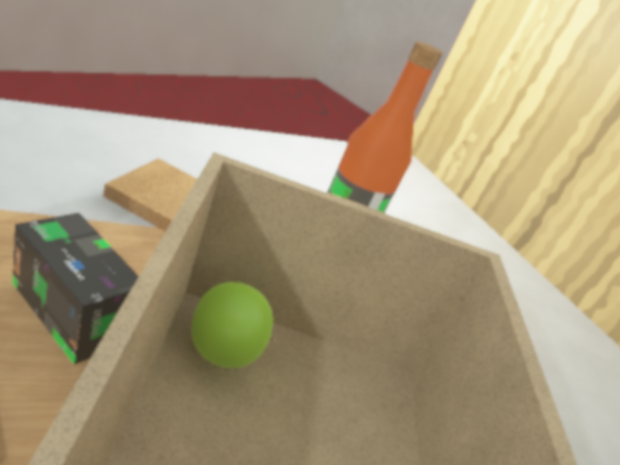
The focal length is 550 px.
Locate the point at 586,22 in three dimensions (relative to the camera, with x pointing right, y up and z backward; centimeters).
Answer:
(42.6, 32.4, -95.1)

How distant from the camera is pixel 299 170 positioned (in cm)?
99.1

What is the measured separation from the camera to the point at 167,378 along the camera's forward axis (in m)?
0.50

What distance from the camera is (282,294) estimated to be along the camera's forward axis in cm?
60.0

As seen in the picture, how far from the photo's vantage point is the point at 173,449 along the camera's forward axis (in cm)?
44.0

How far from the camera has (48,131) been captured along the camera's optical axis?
0.80 m

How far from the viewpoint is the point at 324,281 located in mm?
587

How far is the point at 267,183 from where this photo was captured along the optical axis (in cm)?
53.7

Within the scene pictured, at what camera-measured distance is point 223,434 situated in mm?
471

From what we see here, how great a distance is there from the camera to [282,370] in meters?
0.56
